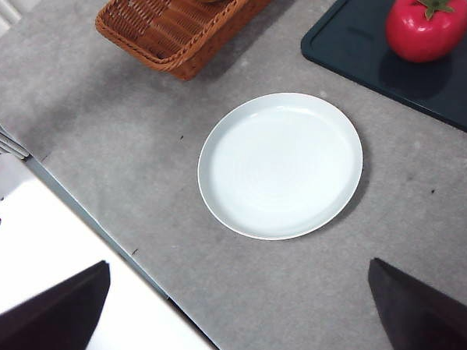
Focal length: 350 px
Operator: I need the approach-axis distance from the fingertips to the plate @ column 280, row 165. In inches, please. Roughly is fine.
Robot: 11
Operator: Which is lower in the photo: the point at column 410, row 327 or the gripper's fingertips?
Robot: the point at column 410, row 327
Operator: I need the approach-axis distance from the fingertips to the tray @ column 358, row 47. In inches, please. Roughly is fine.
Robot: 15
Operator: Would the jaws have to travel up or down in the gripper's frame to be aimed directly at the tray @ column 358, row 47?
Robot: up
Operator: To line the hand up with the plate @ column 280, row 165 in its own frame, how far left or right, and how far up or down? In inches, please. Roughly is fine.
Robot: 2 to the right and 2 down
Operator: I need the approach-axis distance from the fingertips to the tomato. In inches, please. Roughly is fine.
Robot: 12
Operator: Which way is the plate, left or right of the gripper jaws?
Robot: right
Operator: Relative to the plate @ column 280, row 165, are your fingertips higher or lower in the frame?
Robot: lower
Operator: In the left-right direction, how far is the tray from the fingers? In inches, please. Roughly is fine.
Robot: 6 to the right
